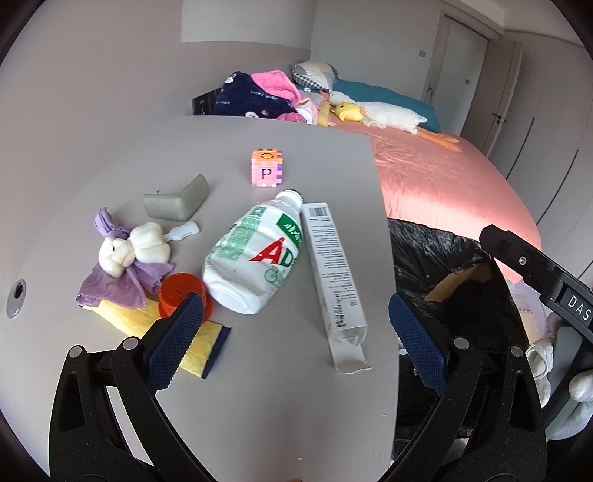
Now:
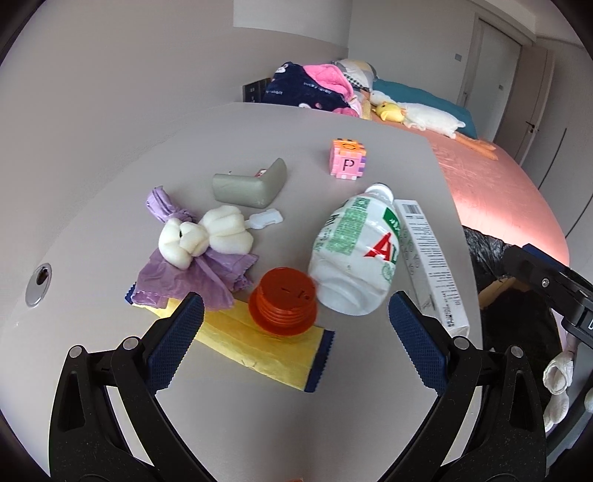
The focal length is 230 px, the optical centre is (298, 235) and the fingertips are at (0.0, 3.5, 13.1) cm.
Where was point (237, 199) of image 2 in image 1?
[163, 215]
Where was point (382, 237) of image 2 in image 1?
[272, 242]
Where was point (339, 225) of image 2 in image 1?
[232, 233]
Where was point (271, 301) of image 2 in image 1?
[167, 301]
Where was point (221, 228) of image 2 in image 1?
[141, 242]
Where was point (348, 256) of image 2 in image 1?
[235, 261]
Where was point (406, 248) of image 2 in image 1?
[310, 250]
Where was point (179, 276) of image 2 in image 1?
[111, 283]
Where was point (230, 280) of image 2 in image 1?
[150, 285]
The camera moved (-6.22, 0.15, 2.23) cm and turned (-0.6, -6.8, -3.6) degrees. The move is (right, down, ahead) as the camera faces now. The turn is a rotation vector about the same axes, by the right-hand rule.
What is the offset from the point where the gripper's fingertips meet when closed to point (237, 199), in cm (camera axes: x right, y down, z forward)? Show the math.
Same point in image 1: (163, 215)
Lens distortion: too large to triangulate
Estimated depth ≈ 21.8 cm
Right of the camera ≈ -6.0 cm
Down from the camera ≈ -3.6 cm
From the fingertips = (right, down, depth) - fingertips = (-6.0, -3.6, 21.8) - (0.0, 3.5, 13.1) = (-6.0, -7.1, 8.7) cm
Would closing now pinch that exact spot? no
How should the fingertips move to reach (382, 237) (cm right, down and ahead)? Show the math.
Same point in image 1: (272, 242)
Lens distortion: small
With the camera's turn undone = (272, 242) rotated by (0.6, 6.8, 3.6) degrees = (299, 239)
Disparity in x = 299 - 382 = -83 px
Pixels from centre = 299 - 298 = 1 px
Depth = (focal length · move right - pixels from centre · move ahead) / disparity = (230 · (-6.22) - 1 · 2.23) / (-83) = (-1430.6 - 2.23) / (-83) = -1432.83 / (-83) = 17.3 cm
Right of the camera ≈ 6.6 cm
Down from the camera ≈ 0.2 cm
From the fingertips = (right, down, depth) - fingertips = (6.6, 0.2, 17.3) - (0.0, 3.5, 13.1) = (6.6, -3.3, 4.2) cm
Would closing now pinch that exact spot? no
